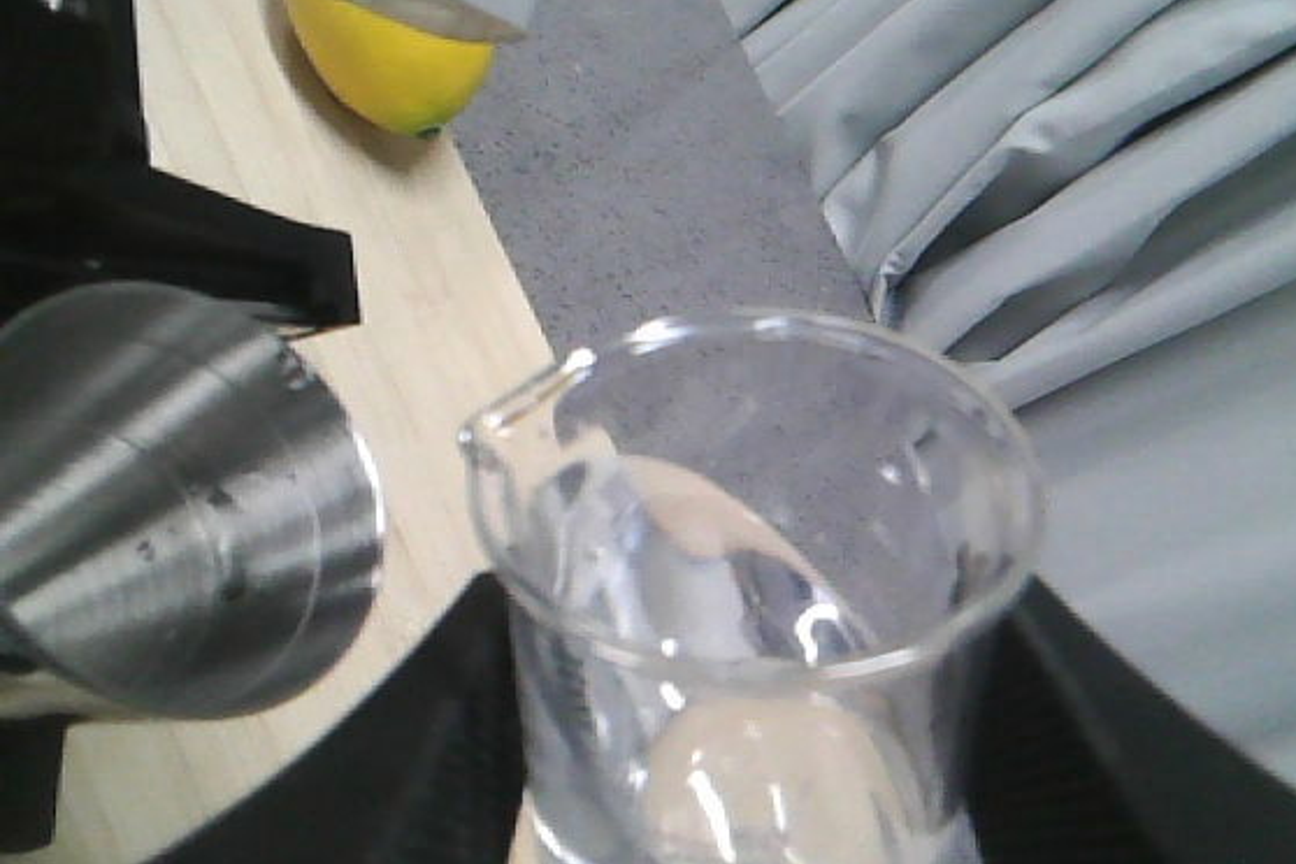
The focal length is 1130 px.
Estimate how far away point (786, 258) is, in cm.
65.0
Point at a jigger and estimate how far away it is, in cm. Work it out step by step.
Position in the image: (175, 505)
Edges: (191, 293), (191, 721)
Size in the image = 721 − 293 = 428 px
Actual size ≈ 4.6 cm
Distance = focal length × actual size / size in the image = 1130 × 4.6 / 428 = 12.1 cm
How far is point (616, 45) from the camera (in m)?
0.604
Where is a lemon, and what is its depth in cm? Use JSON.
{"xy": [398, 61], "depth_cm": 35.3}
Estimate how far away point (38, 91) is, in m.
0.143
